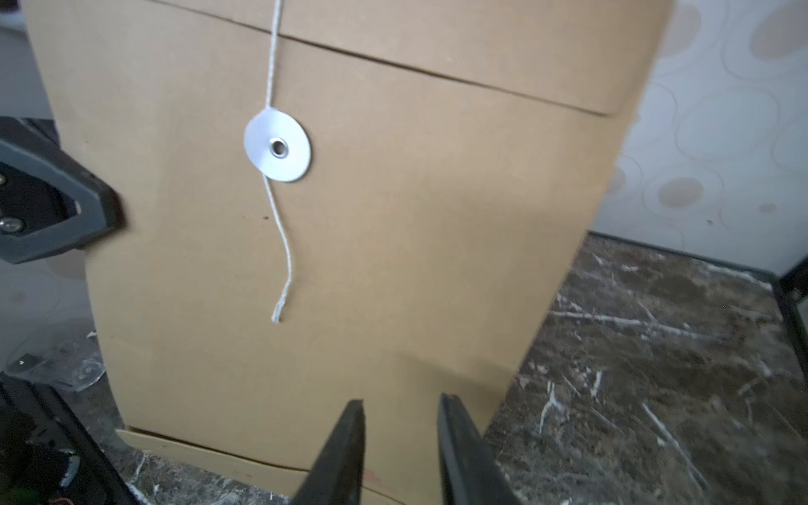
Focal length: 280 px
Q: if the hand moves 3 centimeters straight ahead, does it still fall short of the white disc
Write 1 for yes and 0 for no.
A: 1
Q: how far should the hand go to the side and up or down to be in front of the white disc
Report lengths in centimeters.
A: 4.9 to the left / 7.5 up
